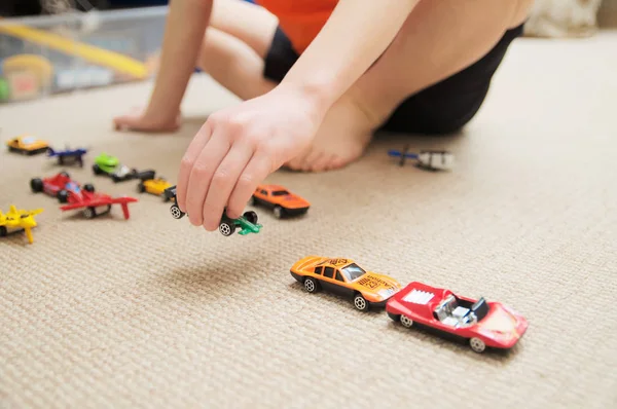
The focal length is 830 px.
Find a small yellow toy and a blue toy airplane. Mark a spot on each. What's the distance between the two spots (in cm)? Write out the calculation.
Small yellow toy: at (27, 145), depth ≈ 114.7 cm
Blue toy airplane: at (426, 158), depth ≈ 106.7 cm
Offset across the image ≈ 53.8 cm
Depth offset = 114.7 - 106.7 = 8.0 cm
Total distance = sqrt(offset across the image^2 + depth offset^2) = sqrt(53.8^2 + 8.0^2) = 54.4 cm
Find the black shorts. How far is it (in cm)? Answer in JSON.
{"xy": [426, 103], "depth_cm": 113.3}
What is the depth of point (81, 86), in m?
1.608
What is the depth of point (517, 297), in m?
0.801
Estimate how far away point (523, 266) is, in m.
0.843
